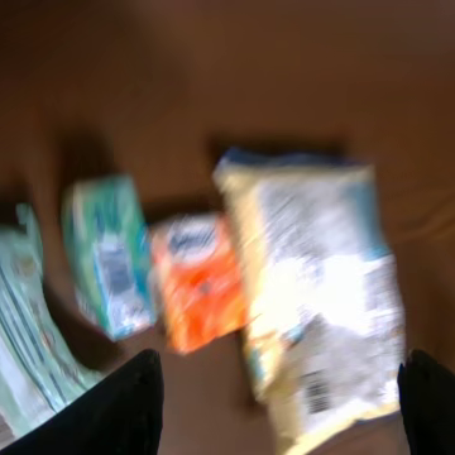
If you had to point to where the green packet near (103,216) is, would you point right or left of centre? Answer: left
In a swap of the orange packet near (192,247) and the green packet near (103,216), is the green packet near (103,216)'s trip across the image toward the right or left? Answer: right
